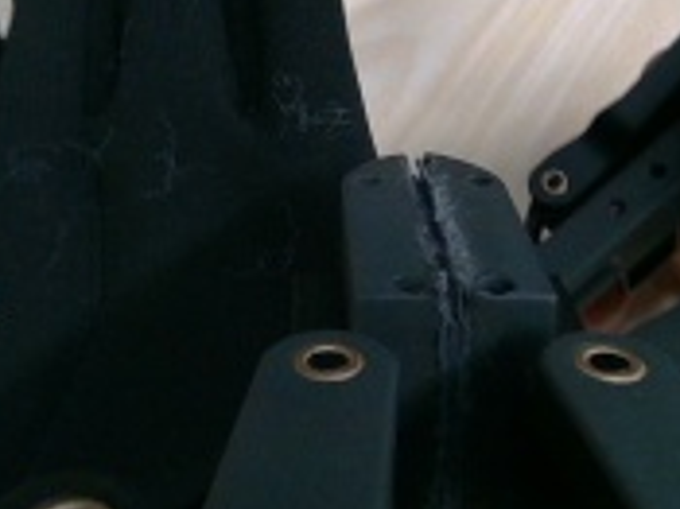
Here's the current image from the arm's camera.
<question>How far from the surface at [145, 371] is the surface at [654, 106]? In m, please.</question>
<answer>Around 0.112 m.</answer>
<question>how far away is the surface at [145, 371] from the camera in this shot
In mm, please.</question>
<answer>About 169 mm from the camera.</answer>
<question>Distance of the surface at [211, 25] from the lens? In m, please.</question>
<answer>It's about 0.208 m away.</answer>
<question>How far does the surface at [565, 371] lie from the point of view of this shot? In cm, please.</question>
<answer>Close to 7.2 cm.</answer>
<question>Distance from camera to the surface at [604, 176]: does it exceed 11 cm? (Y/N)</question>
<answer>Y</answer>
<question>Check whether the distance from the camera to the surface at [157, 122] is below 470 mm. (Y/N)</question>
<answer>Y</answer>
